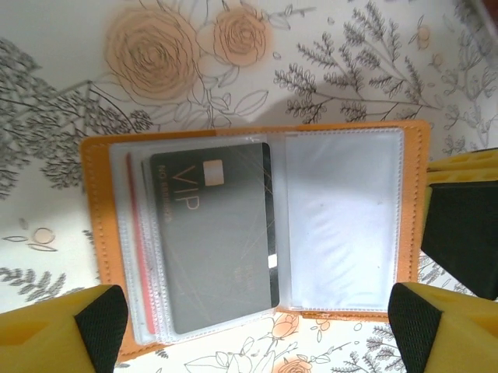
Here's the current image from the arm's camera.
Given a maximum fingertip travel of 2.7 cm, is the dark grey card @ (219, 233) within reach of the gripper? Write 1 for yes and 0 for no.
0
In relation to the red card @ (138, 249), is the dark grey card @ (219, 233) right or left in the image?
right
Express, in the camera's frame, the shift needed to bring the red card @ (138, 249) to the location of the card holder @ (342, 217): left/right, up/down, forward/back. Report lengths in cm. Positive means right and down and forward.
(+9.4, -1.2, +1.6)
